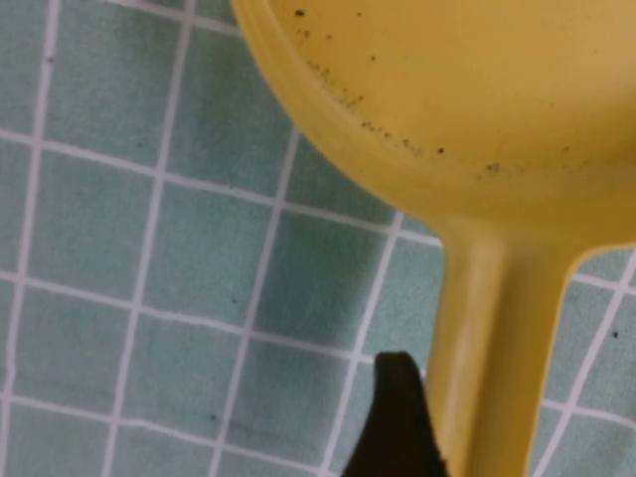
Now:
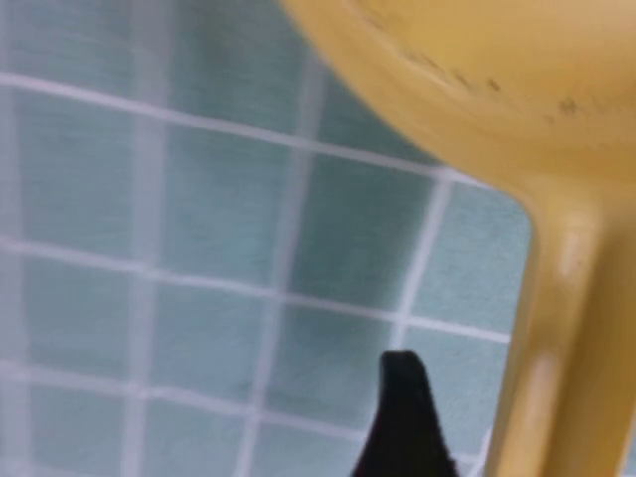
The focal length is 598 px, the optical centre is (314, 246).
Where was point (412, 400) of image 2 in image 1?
on the gripper
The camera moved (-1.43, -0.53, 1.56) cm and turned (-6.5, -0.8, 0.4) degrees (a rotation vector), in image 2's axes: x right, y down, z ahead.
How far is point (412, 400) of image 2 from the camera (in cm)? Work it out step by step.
In image 1: it moves with the camera, so can't triangulate
Depth by eye ≈ 9.2 cm
